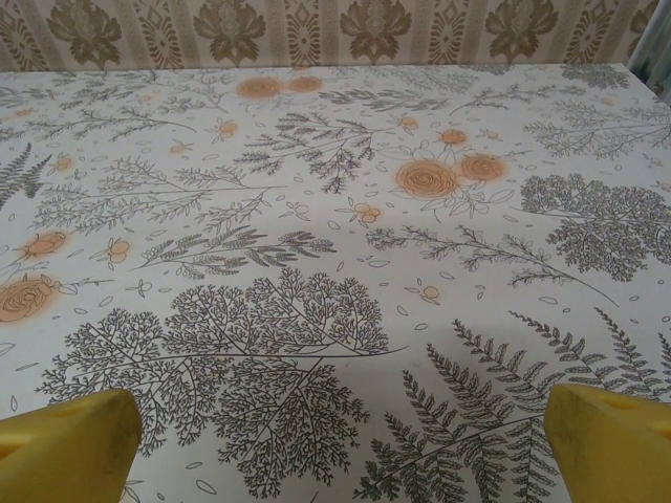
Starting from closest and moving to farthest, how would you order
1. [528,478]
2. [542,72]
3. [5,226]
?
[528,478]
[5,226]
[542,72]

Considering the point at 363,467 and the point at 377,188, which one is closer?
the point at 363,467

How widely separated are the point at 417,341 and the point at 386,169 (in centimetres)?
13.2

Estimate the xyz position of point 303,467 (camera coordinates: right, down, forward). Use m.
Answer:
(-0.013, 0.083, 0.156)

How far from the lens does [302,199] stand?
26.0cm

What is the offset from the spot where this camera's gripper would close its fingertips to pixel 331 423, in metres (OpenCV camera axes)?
(-0.004, 0.035, 0.074)

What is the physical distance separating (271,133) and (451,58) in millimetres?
231

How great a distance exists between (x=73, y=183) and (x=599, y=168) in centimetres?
35.8

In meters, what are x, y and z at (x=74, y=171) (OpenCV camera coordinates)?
(-0.184, -0.056, 0.282)

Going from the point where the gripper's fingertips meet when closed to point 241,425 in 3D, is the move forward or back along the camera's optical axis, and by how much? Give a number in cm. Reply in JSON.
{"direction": "forward", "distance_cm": 7.4}

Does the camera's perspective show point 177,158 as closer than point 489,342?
No

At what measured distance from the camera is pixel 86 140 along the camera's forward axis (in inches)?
12.10

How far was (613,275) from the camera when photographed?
0.22m

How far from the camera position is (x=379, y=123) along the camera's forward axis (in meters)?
0.32

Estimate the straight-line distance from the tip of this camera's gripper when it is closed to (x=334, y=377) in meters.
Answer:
0.09

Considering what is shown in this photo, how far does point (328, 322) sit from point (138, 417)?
11.3 cm

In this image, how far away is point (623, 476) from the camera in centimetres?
7.0

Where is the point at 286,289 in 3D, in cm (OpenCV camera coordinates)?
(-2.7, 2.0, 21.3)

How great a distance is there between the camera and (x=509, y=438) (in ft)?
0.53

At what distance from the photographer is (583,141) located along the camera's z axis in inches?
11.86

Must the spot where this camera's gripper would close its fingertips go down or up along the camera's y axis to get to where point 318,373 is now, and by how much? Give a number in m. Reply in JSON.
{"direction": "down", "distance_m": 0.019}

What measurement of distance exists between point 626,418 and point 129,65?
49.7 centimetres

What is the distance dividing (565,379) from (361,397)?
91 millimetres

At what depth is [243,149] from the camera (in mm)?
297

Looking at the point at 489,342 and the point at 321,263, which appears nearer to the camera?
the point at 489,342

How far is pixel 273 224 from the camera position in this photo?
24.5 cm

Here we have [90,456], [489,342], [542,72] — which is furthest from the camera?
[542,72]
